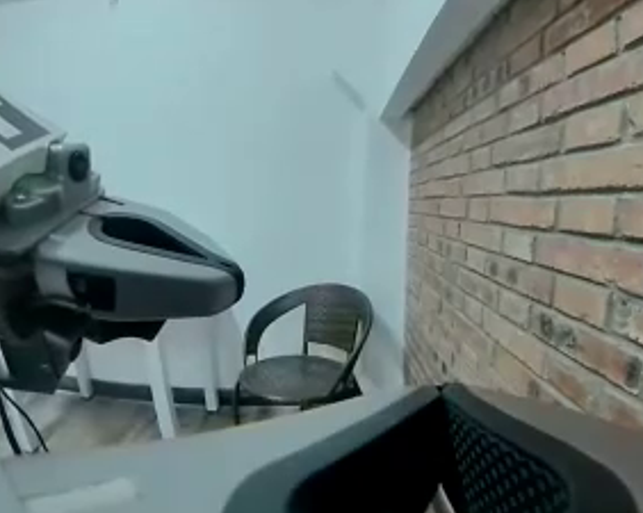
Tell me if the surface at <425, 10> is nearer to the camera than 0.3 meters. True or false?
false
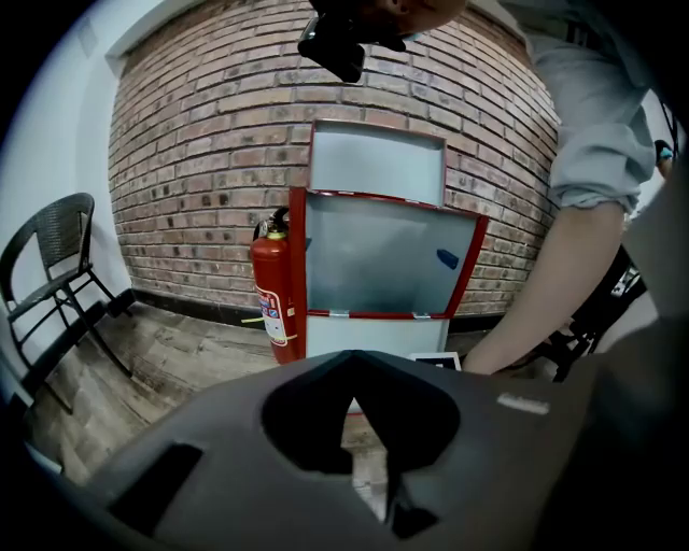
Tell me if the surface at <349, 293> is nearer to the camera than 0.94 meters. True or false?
true
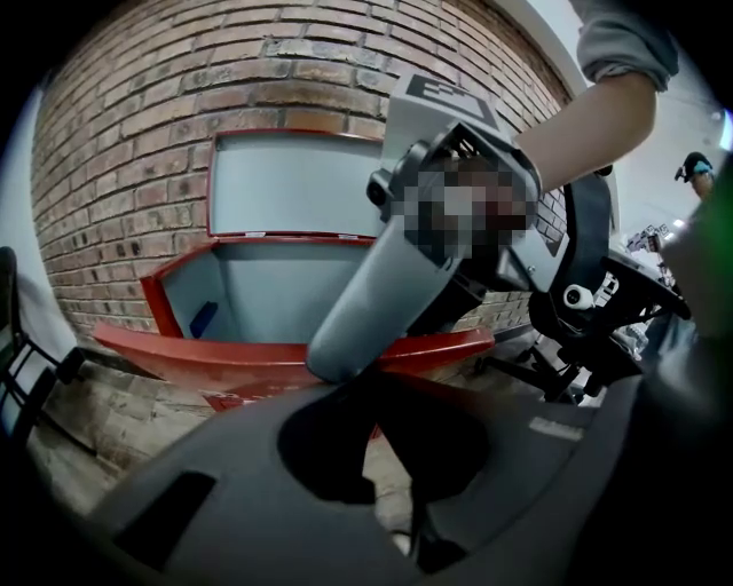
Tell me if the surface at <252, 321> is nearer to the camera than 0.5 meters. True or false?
true
